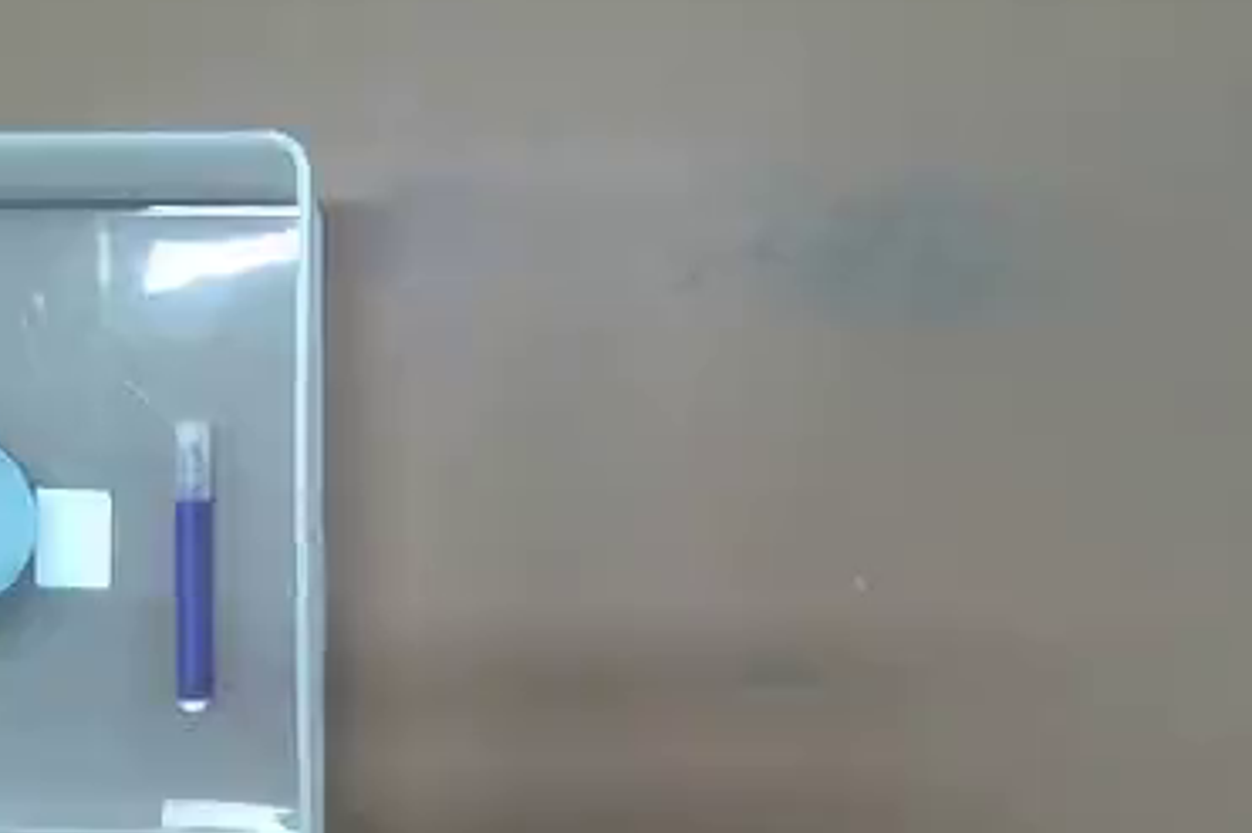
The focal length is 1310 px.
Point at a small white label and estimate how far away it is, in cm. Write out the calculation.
Position in the image: (72, 514)
Opposite edges: (72, 490), (72, 588)
Size in pixels = 588 - 490 = 98 px
Actual size ≈ 4.5 cm
Distance = focal length · actual size / size in pixels = 1310 · 4.5 / 98 = 60.2 cm
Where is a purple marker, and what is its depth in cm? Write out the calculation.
Position in the image: (190, 436)
Opposite edges: (195, 423), (195, 709)
Size in pixels = 709 - 423 = 286 px
Actual size ≈ 13.1 cm
Distance = focal length · actual size / size in pixels = 1310 · 13.1 / 286 = 60.0 cm
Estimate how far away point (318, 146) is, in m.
0.58
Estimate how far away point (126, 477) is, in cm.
59.7
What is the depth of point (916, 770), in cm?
61.7
